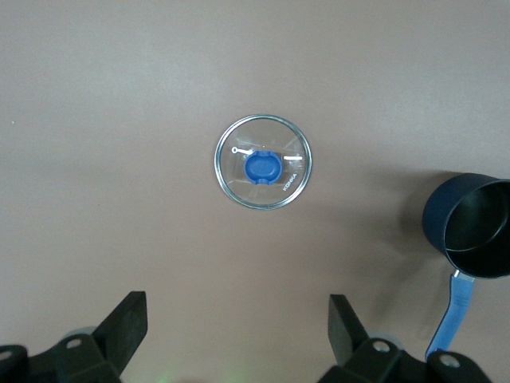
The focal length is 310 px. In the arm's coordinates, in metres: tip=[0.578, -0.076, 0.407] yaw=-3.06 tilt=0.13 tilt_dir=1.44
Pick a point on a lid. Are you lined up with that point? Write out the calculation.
Lid: pixel (263, 157)
Where the gripper would land: (257, 181)
Offset right in the picture ≈ 0.011 m
Offset up in the picture ≈ 0.049 m
Picture right, in the arm's axes = (cos(yaw), sin(yaw)) = (cos(-3.06), sin(-3.06)) = (-0.997, -0.082)
Picture up, in the arm's axes = (-sin(yaw), cos(yaw)) = (0.082, -0.997)
Move = offset right × picture right + offset up × picture up = 0.011 × (-0.997, -0.082) + 0.049 × (0.082, -0.997) = (-0.007, -0.050) m
Target = tip + move = (0.578, -0.076) + (-0.007, -0.050) = (0.571, -0.126) m
Distance to move = √((-0.007)² + (-0.050)²) = 0.050 m
Lined up (within 0.02 m)? 0.050 ≥ 0.02, so no
